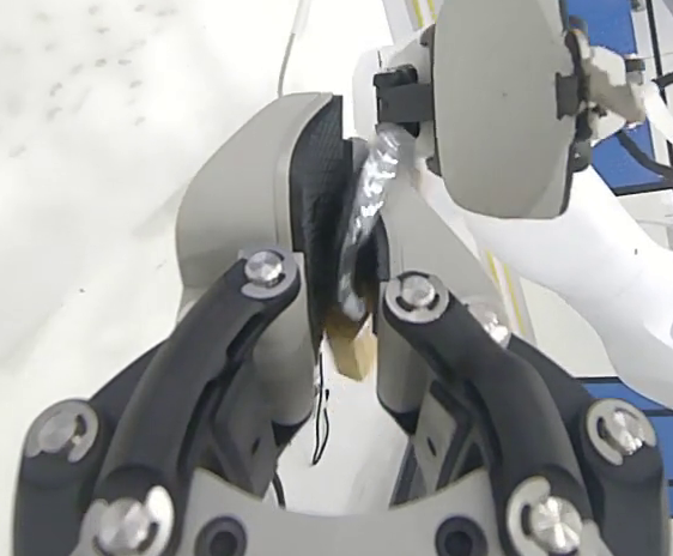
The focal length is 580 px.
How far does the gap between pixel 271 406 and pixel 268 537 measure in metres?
0.034

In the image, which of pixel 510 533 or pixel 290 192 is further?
pixel 290 192

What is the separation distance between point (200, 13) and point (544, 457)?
32.4 cm

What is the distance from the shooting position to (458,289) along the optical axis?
4.09 inches

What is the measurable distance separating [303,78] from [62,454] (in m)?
0.402

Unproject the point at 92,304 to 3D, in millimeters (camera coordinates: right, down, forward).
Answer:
(-108, 12, 263)

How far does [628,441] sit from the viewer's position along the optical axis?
0.077m

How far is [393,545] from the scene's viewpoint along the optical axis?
0.067 m

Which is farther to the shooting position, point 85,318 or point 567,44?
point 85,318

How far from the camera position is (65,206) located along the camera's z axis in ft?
0.801

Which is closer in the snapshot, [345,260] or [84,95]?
[345,260]

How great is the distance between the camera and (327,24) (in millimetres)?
481

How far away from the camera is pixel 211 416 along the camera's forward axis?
0.082 m

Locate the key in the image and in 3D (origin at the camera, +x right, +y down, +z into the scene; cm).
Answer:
(375, 175), at (0.8, -2.1, 11.6)

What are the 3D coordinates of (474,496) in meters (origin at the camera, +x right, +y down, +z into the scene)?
(0.016, 0.025, 0.072)

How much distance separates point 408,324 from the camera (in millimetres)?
92

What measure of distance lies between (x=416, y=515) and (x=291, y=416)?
40mm

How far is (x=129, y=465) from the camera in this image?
0.072 meters
